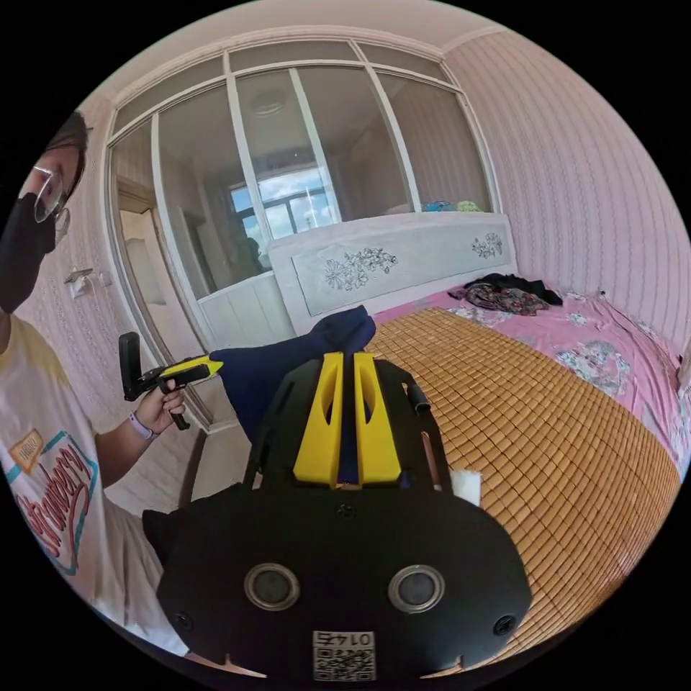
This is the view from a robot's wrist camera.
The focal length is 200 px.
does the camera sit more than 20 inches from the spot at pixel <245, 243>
yes
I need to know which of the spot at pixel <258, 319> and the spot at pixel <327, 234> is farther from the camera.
The spot at pixel <258, 319> is further.
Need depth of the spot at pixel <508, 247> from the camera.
Around 45.2 inches.
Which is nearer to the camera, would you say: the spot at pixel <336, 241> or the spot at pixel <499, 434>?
The spot at pixel <499, 434>, by the look of it.
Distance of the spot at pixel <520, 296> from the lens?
About 30.3 inches from the camera.
